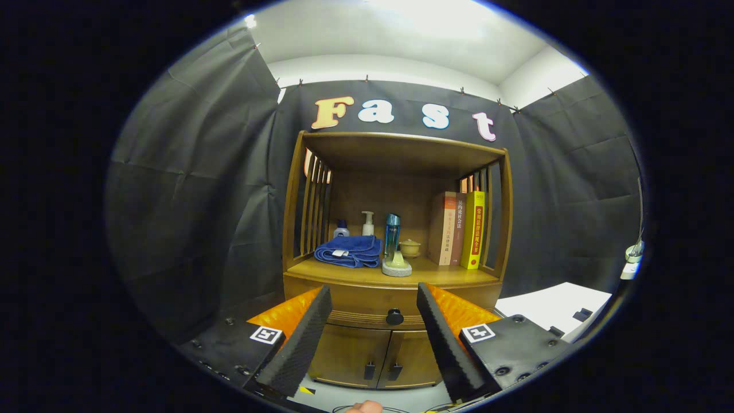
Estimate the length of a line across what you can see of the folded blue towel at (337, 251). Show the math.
Real size: about 21.1 cm
Endpoints: (313, 251), (381, 251)
Size in the image = 381 - 313 = 68 px
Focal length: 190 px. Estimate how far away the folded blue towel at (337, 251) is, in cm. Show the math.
Depth = focal length * real size / size in the image = 190 * 21.1 / 68 = 59.0 cm
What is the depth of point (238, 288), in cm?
81.0
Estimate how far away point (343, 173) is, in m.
0.82
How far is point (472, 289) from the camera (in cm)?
38.9
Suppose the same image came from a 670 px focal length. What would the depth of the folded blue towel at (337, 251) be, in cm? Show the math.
Depth = focal length * real size / size in the image = 670 * 21.1 / 68 = 207.9 cm
